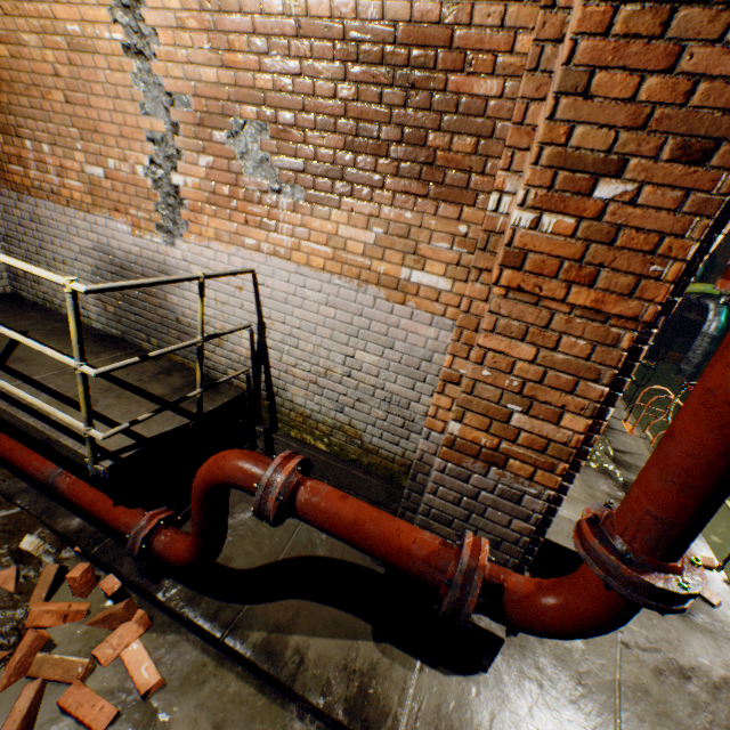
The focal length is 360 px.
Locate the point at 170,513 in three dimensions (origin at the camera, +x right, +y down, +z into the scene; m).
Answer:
(-1.43, 1.09, 2.68)

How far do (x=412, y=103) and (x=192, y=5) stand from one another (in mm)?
1556

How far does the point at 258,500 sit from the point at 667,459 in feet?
5.54

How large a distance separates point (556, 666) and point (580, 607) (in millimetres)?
1665

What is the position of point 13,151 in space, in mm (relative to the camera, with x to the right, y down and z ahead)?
(-3706, -2252, 3844)

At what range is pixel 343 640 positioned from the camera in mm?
2549

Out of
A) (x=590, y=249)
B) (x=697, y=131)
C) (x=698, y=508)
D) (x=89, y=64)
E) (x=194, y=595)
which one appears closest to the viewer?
(x=698, y=508)

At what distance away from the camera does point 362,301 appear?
286 centimetres

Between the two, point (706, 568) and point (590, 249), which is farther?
point (706, 568)

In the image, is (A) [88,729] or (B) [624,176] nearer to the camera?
(B) [624,176]

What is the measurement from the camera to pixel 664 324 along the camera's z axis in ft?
52.1

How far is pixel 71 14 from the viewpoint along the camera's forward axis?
271 cm

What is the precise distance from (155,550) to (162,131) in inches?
128

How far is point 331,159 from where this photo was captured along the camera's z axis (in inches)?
99.5

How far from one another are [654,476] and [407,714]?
2175 millimetres

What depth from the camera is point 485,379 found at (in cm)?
199

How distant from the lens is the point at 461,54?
6.24 feet

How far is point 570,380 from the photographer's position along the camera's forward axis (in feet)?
5.98

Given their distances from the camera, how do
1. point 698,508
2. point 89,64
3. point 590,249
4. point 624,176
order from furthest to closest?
point 89,64, point 590,249, point 624,176, point 698,508

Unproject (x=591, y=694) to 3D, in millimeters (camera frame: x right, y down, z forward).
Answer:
(1514, 2201, 2441)

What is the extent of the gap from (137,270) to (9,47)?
204cm

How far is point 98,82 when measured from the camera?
301 cm
